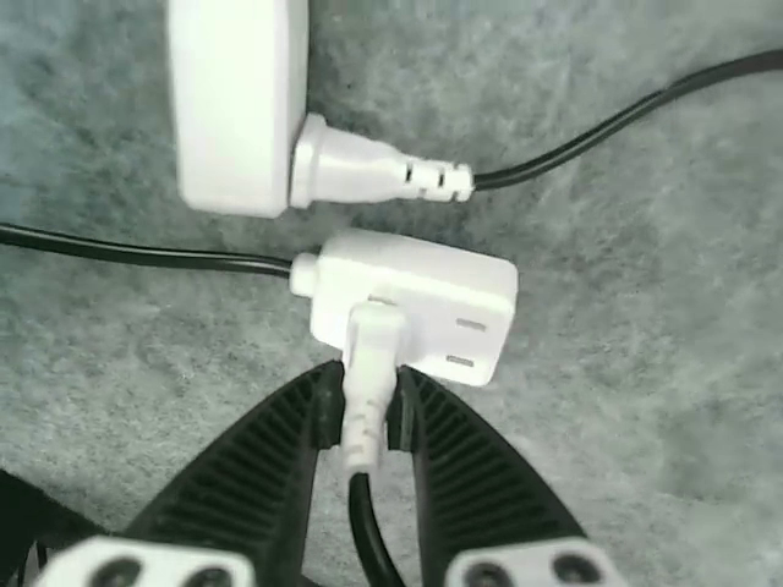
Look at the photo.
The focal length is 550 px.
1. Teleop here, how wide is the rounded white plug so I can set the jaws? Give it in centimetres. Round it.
1
